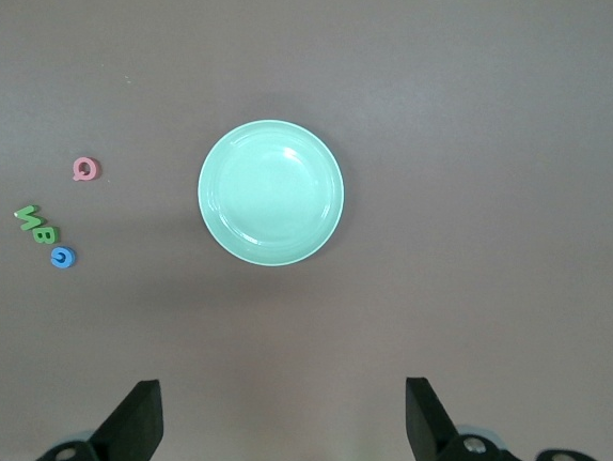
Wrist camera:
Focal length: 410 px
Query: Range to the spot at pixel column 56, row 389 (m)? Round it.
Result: Roughly 0.65 m.
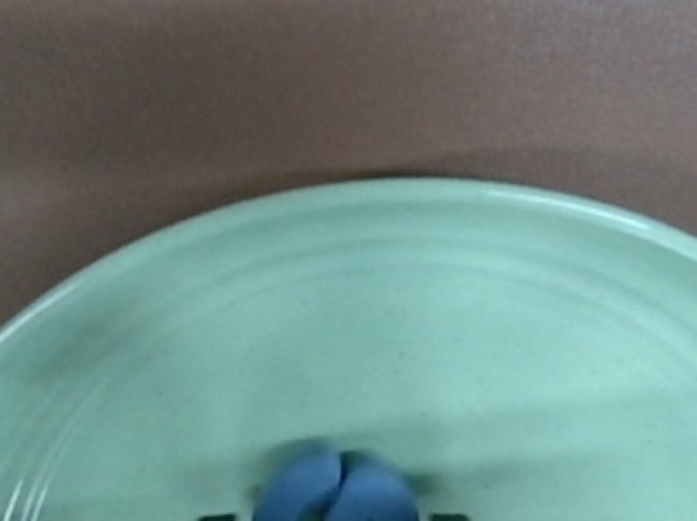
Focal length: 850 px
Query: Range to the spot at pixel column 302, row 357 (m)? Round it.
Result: Roughly 0.16 m.
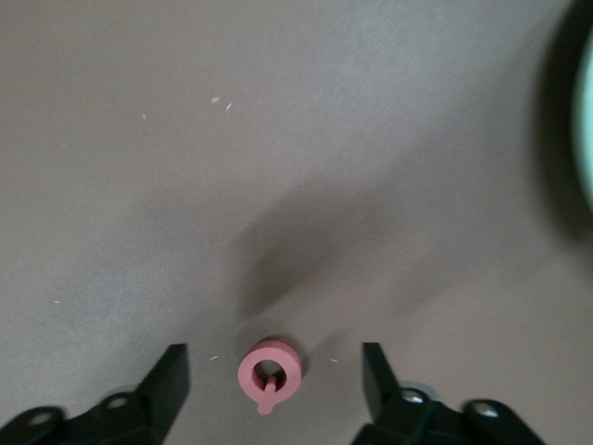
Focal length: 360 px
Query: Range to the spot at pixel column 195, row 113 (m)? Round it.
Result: Roughly 0.17 m.
